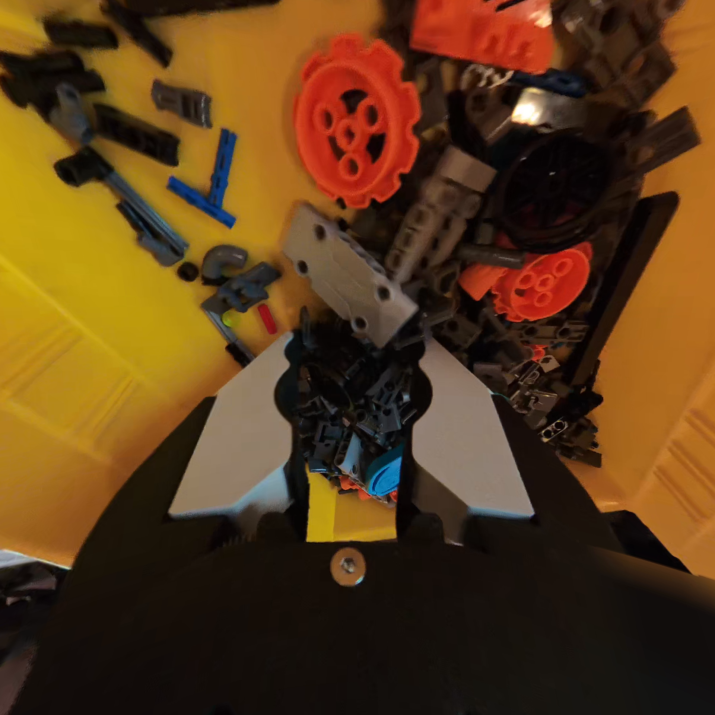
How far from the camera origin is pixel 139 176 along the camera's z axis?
10.7 centimetres

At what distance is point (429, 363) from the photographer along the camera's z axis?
106mm

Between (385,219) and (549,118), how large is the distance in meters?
0.057

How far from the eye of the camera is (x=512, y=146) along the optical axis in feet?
0.320

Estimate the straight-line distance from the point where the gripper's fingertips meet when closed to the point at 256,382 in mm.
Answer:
67

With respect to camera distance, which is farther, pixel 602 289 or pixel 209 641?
pixel 602 289

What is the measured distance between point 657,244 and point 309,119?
0.126 m

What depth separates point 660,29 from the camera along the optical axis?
0.080 m

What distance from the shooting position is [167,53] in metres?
0.085

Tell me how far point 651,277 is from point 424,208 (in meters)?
0.098

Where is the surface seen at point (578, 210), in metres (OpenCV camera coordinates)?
(0.070, -0.046, 0.095)

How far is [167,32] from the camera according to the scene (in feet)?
0.277

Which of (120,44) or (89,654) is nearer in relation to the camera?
(89,654)

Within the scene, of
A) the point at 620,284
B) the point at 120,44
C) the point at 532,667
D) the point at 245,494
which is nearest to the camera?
the point at 532,667

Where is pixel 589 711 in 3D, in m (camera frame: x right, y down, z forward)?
(0.028, 0.043, 0.037)

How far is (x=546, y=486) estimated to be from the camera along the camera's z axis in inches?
2.61

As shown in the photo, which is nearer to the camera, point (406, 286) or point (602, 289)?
point (406, 286)

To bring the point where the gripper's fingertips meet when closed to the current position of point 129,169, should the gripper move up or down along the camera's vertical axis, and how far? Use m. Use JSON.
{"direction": "up", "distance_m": 0.052}

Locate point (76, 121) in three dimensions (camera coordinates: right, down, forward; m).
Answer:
(-0.086, -0.072, 0.091)

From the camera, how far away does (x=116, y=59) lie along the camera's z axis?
87 millimetres

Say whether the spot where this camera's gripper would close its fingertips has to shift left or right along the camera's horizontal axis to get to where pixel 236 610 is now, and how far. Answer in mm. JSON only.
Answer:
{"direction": "left", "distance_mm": 18}

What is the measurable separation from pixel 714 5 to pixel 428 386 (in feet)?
0.390

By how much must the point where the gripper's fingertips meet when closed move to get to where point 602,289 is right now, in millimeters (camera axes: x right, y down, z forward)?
(106, -15, -24)

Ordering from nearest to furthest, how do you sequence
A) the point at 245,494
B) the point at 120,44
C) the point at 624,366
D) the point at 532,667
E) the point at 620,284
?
the point at 532,667 → the point at 245,494 → the point at 120,44 → the point at 620,284 → the point at 624,366

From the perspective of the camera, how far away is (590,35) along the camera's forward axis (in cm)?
8.0

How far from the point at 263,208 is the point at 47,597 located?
11.462 feet

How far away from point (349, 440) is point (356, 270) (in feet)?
0.355
